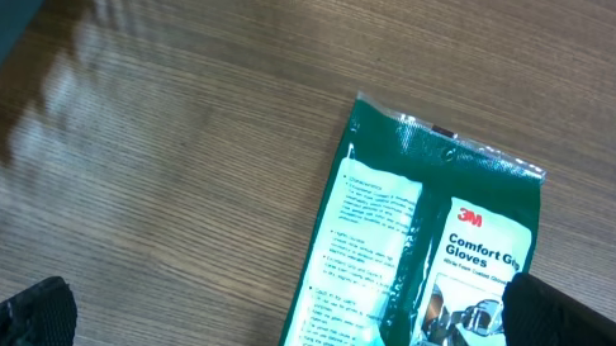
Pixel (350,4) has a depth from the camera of 28.3 cm.
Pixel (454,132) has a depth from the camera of 27.9 cm.
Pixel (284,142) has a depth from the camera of 25.8 cm.
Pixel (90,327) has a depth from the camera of 22.1 cm.
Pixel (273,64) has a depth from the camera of 26.6 cm.
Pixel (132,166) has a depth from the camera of 23.9 cm.
